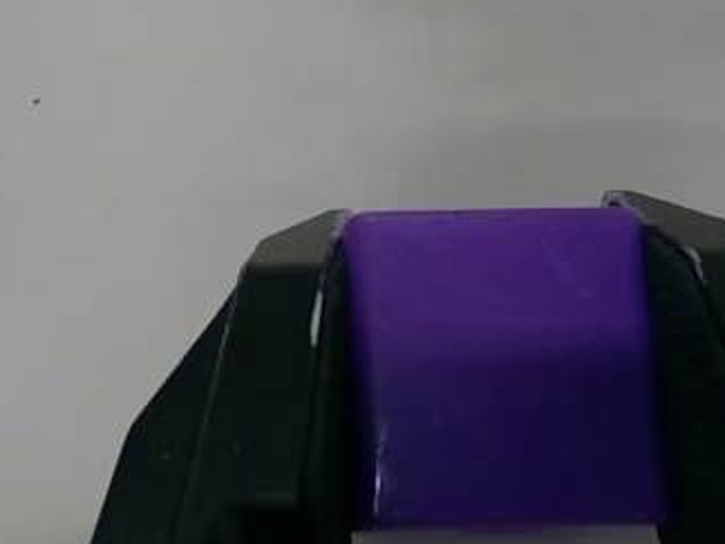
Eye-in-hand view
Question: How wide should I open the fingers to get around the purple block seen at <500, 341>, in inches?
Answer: 1.0in.

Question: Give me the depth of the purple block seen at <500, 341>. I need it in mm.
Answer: 77mm.

